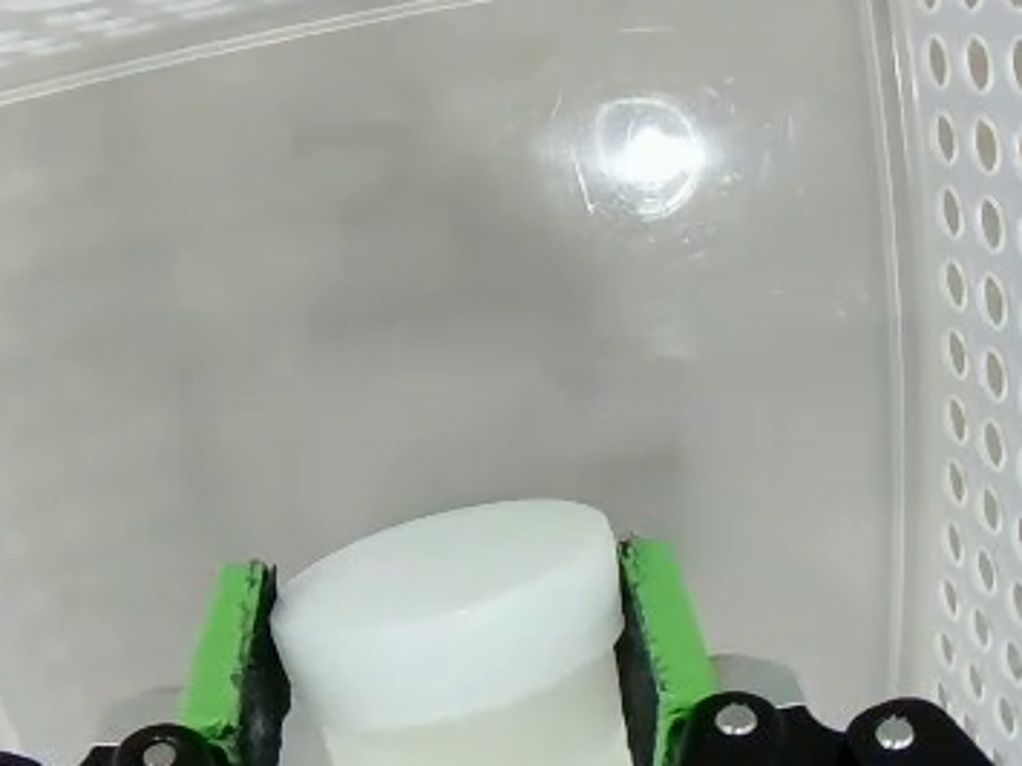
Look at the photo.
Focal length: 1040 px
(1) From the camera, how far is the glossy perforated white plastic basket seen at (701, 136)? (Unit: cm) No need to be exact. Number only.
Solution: 16
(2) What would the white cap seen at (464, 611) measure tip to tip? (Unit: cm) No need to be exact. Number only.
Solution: 5
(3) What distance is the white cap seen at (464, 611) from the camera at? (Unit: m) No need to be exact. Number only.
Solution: 0.13
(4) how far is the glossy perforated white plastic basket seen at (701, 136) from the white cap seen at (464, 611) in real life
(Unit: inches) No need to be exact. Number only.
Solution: 3
